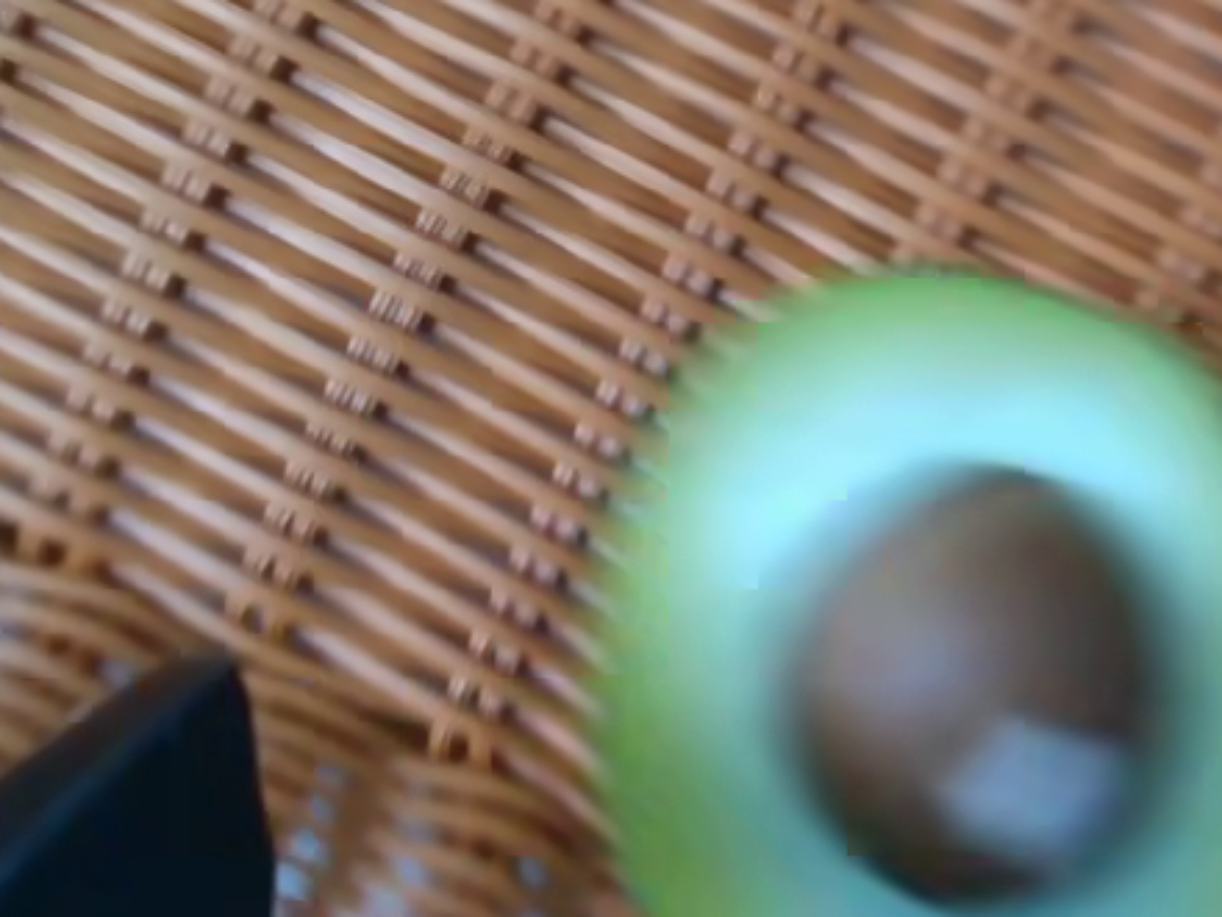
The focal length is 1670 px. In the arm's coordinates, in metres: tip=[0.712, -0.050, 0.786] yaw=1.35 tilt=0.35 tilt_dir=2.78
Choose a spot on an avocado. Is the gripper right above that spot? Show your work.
Avocado: pixel (973, 626)
Going straight down, the gripper lands at: (866, 588)
Gap right in the image: about 0.010 m
Gap up in the image: about -0.004 m
Image right, in the arm's axes = (cos(yaw), sin(yaw)) = (cos(1.35), sin(1.35)) = (0.219, 0.976)
Image up, in the arm's axes = (-sin(yaw), cos(yaw)) = (-0.976, 0.219)
Move = gap right * image right + gap up * image up = 0.010 * (0.219, 0.976) + (-0.004) * (-0.976, 0.219) = (0.006, 0.009) m
New position = tip + move = (0.712, -0.050) + (0.006, 0.009) = (0.718, -0.041) m
Distance to move = sqrt(0.006^2 + 0.009^2) = 0.011 m
Lined up (within 0.02 m)? 0.011 < 0.02, so yes
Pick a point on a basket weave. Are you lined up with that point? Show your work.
Basket weave: pixel (515, 29)
Going straight down, the gripper lands at: (866, 588)
Gap right in the image: about -0.039 m
Gap up in the image: about 0.058 m
Image right, in the arm's axes = (cos(yaw), sin(yaw)) = (cos(1.35), sin(1.35)) = (0.219, 0.976)
Image up, in the arm's axes = (-sin(yaw), cos(yaw)) = (-0.976, 0.219)
Move = gap right * image right + gap up * image up = -0.039 * (0.219, 0.976) + 0.058 * (-0.976, 0.219) = (-0.065, -0.025) m
New position = tip + move = (0.712, -0.050) + (-0.065, -0.025) = (0.647, -0.075) m
Distance to move = sqrt((-0.065)^2 + (-0.025)^2) = 0.070 m
Lined up (within 0.02 m)? 0.070 >= 0.02, so no
